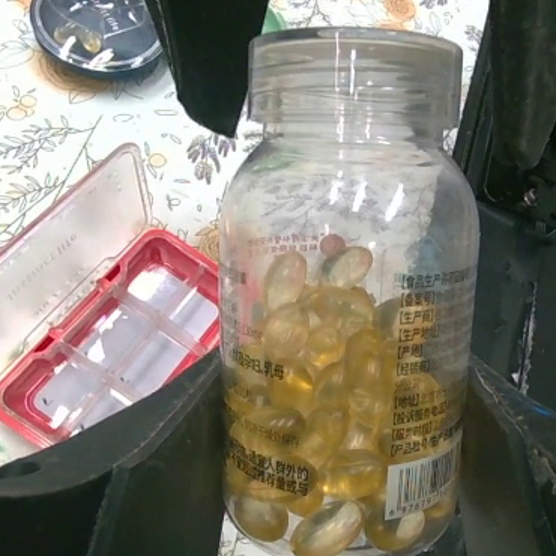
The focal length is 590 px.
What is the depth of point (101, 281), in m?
0.28
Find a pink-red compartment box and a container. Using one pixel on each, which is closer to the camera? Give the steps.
Pink-red compartment box: pixel (92, 310), depth ≈ 27.3 cm
Container: pixel (349, 215), depth ≈ 9.6 cm
Comparison: 9.6 < 27.3
Closer: container
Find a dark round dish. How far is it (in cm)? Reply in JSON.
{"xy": [92, 24], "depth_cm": 33.6}
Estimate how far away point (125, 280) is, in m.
0.29
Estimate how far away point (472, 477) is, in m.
0.11
